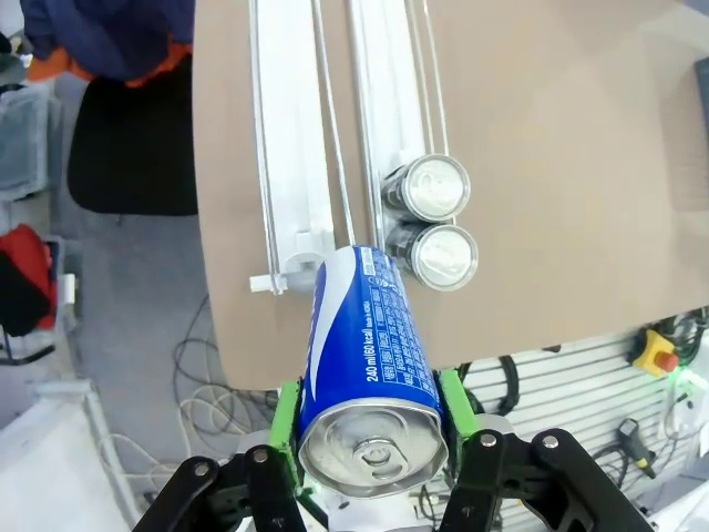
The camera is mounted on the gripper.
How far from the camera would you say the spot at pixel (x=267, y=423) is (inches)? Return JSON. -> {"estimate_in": 55.9}
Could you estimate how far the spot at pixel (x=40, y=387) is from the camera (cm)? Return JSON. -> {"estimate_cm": 128.3}
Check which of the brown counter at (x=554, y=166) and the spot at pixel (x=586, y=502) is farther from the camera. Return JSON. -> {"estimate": "brown counter at (x=554, y=166)"}
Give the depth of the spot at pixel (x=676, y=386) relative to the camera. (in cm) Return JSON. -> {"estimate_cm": 70.9}
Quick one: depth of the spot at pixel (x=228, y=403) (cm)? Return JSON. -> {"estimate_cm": 139.4}
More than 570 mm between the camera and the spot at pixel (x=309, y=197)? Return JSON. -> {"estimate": false}
